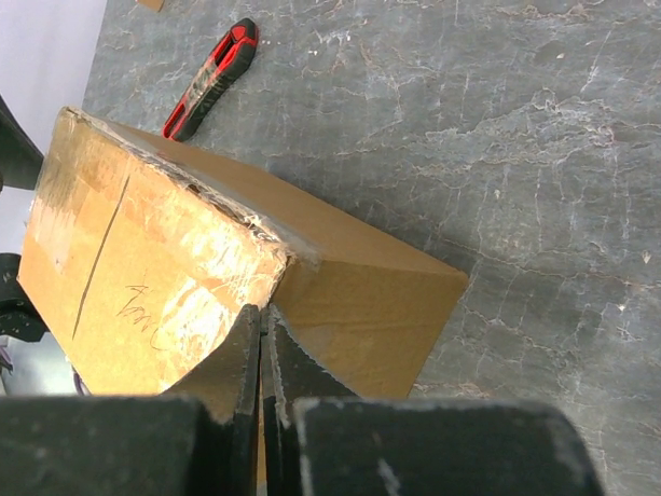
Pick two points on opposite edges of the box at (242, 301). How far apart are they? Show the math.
True size ≈ 23.6 cm
Edge pixels: (27, 232), (424, 360)
Size in pixels = sqrt((424 - 27)^2 + (360 - 232)^2) = 417 px
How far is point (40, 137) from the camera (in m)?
0.757
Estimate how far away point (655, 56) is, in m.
0.209
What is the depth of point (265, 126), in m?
0.395
